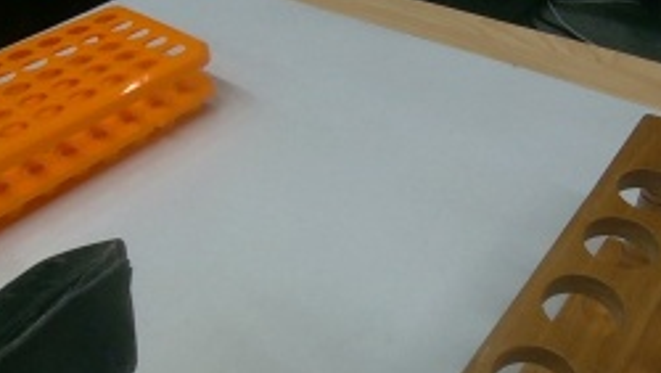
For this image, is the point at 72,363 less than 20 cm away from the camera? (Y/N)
Y.

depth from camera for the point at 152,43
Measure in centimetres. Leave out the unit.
41.5

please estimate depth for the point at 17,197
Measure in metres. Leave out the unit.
0.338

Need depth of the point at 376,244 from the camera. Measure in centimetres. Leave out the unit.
30.3

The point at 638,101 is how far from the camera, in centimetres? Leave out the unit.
41.0

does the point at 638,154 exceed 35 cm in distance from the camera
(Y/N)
N.

